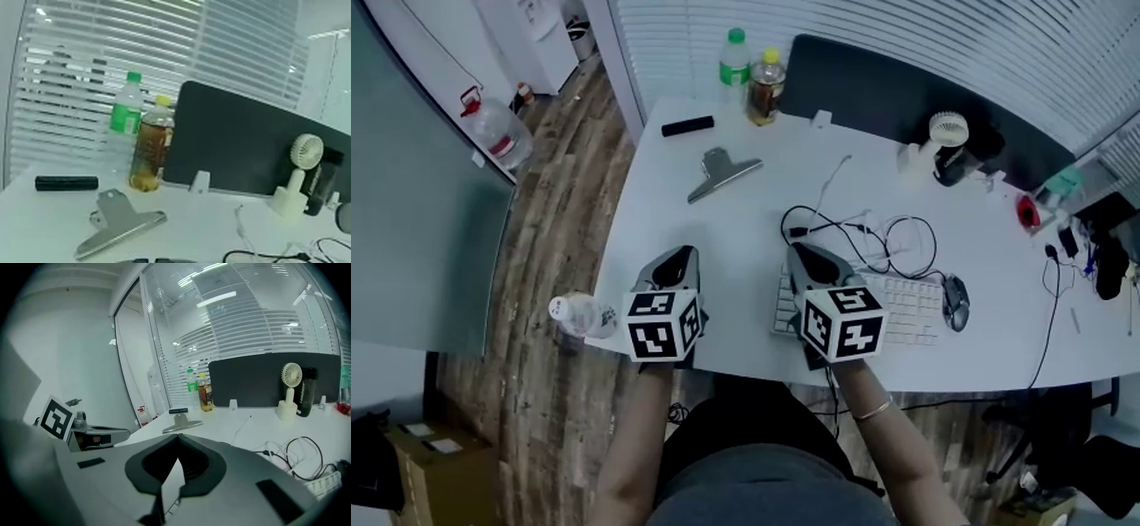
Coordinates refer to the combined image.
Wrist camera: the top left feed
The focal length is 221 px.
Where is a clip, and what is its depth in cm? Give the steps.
Location: (118, 223)
Edges: (101, 193), (122, 240)
Apparent size = √((122 − 101)² + (240 − 193)²) = 51 px
Real size ≈ 7.3 cm
Depth = focal length × real size / apparent size = 221 × 7.3 / 51 = 31.6 cm
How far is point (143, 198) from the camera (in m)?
0.438
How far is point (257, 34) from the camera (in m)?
0.528
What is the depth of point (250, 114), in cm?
50.2
